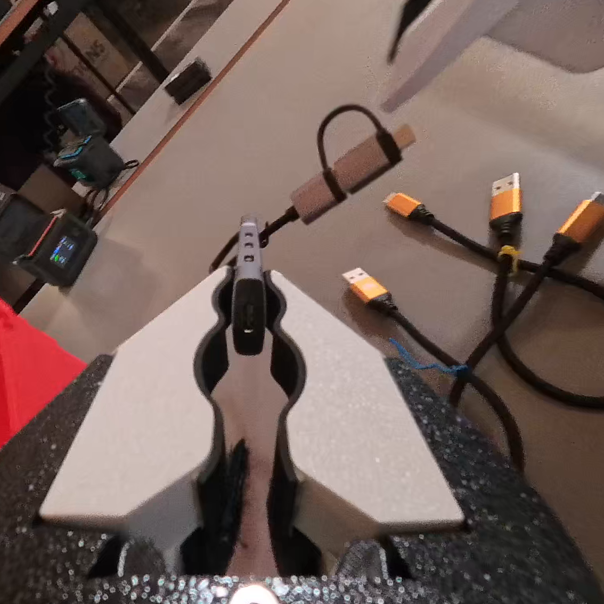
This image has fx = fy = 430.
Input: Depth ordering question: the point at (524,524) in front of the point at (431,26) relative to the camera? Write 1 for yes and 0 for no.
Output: 1
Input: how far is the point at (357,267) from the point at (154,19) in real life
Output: The distance from the point at (154,19) to the point at (357,267) is 4153 mm.
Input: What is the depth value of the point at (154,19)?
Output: Seen from the camera, the point at (154,19) lies at a depth of 3493 mm.
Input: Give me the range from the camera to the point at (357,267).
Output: The depth of the point at (357,267) is 268 mm.
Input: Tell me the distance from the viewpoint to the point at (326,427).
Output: Measured from the camera, the point at (326,427) is 79 mm away.
